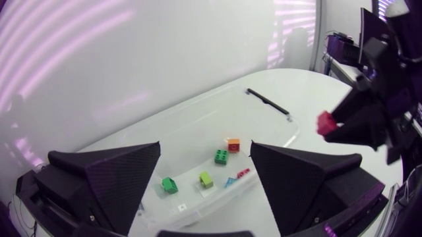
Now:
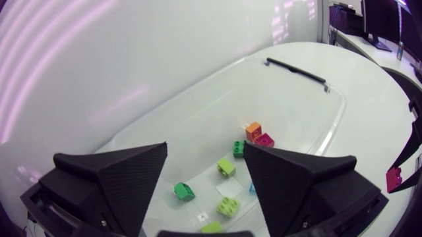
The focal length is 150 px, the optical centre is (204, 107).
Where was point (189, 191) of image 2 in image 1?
[174, 185]
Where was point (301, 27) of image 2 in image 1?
[297, 54]
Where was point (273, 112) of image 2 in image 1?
[249, 131]
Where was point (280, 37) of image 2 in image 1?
[275, 61]
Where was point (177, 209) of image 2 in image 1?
[163, 199]
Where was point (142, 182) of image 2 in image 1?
on the gripper
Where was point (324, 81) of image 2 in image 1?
[287, 113]
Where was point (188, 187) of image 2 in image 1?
[174, 182]
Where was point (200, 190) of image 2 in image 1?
[182, 186]
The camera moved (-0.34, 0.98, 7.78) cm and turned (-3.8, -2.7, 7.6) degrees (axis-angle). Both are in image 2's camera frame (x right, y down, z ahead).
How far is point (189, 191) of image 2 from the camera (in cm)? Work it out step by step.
Match in image 1: (174, 185)
Lens distortion: too large to triangulate
Estimated depth ≈ 25.6 cm
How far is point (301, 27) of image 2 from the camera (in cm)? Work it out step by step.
Match in image 1: (297, 54)
Lens distortion: too large to triangulate
Estimated depth ≈ 83.1 cm
